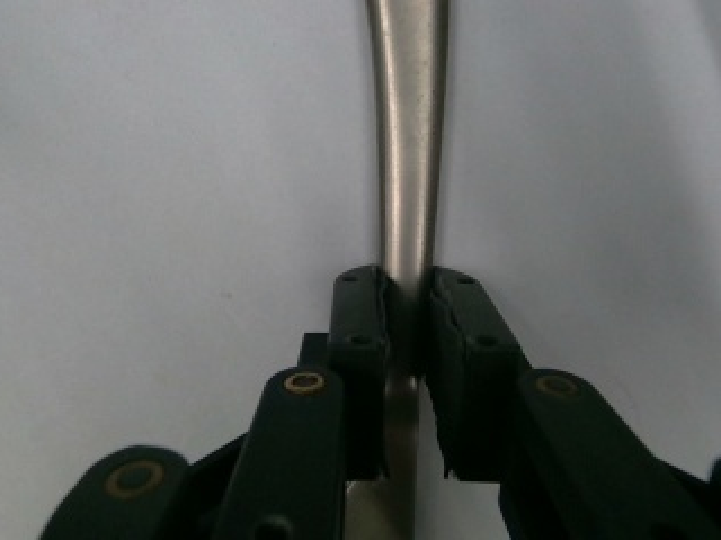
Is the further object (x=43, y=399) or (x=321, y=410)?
(x=43, y=399)

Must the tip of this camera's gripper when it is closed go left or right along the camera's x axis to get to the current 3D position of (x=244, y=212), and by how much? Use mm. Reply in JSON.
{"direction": "left", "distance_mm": 31}

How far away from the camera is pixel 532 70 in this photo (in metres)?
0.100

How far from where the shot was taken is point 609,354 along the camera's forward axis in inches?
4.32

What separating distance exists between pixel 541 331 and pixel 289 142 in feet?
0.223

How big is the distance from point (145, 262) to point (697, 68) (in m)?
0.122

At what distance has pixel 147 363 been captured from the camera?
10.6 centimetres

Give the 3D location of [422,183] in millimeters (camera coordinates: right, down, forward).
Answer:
(11, -15, 86)

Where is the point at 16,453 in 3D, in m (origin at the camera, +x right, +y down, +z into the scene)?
(-0.077, 0.041, 0.108)

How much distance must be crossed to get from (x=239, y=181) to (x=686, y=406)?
0.112 metres

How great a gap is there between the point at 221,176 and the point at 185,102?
0.64 inches

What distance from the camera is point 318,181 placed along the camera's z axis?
101 mm

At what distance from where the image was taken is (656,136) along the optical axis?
0.338 ft

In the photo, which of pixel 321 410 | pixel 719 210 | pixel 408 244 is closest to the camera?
pixel 321 410

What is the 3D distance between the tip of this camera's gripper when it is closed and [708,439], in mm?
80

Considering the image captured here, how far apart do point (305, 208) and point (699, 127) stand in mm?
84

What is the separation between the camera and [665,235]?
106 mm

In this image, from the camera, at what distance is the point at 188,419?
108mm

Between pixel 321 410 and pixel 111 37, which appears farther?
pixel 111 37

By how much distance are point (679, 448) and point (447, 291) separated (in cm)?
7.6

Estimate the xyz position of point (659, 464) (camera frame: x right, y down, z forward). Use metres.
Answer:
(0.032, 0.021, 0.053)

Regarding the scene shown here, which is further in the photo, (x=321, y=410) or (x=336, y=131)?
(x=336, y=131)

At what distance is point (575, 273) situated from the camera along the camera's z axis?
10.7 centimetres

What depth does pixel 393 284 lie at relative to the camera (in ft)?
0.283

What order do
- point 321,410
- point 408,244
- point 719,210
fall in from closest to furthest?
point 321,410, point 408,244, point 719,210

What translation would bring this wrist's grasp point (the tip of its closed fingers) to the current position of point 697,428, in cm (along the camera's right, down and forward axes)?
(7.0, 3.0, 0.1)

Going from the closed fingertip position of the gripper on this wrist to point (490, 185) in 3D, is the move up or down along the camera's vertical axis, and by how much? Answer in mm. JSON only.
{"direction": "up", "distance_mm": 24}
